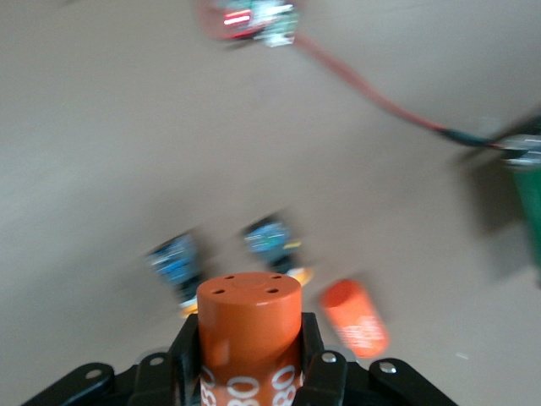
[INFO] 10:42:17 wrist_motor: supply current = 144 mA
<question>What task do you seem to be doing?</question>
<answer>Picking up an orange cylinder</answer>
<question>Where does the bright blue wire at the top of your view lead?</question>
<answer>The wire at the top isn't blue but red, and it leads to a green object at the right edge.</answer>
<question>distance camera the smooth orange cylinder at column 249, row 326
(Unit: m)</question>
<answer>0.125 metres</answer>
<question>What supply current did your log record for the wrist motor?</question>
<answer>The log recorded a wrist motor supply current of 144 mA.</answer>
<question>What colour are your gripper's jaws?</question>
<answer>My gripper's jaws are black.</answer>
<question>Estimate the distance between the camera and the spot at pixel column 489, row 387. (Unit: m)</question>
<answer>0.471 metres</answer>
